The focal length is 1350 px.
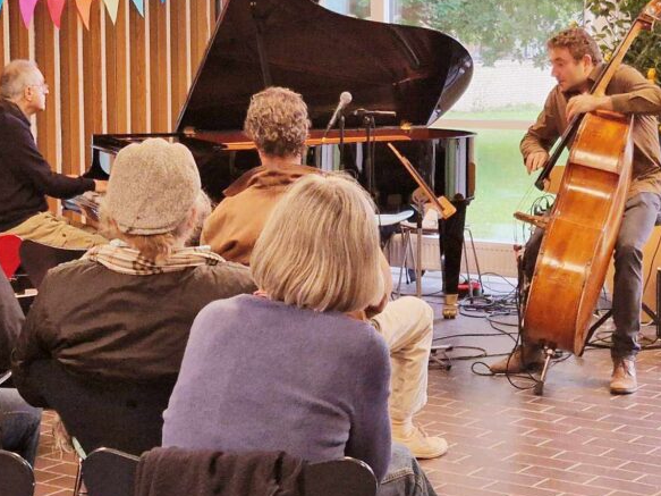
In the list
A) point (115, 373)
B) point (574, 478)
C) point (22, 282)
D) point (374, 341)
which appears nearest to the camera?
point (374, 341)

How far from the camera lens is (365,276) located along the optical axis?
267 centimetres

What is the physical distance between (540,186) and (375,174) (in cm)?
128

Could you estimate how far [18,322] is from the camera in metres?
3.82

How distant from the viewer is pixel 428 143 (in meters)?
7.44

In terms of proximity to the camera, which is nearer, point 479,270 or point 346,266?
point 346,266

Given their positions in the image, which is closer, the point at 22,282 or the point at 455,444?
the point at 455,444

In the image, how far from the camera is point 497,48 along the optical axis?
9.56m

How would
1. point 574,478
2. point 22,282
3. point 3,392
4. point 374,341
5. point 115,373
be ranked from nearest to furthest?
point 374,341
point 115,373
point 3,392
point 574,478
point 22,282

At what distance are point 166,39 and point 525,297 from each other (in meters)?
4.13

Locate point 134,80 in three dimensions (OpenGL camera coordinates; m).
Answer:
(-1.41, 1.20, -9.73)

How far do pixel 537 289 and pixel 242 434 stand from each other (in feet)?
11.5

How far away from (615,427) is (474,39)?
4500mm

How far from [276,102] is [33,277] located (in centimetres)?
122

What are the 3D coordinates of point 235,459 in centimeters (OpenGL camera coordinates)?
(-17, -38, -243)

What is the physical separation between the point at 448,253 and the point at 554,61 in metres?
1.71

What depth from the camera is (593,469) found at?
17.0 feet

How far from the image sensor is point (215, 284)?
3.12 m

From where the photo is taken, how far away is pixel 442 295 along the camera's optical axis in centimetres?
889

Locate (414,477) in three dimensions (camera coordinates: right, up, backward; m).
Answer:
(0.18, -0.49, -2.93)

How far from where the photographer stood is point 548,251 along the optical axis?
5879 millimetres

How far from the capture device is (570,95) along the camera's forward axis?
6.57 m

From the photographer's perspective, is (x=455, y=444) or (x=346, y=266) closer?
(x=346, y=266)
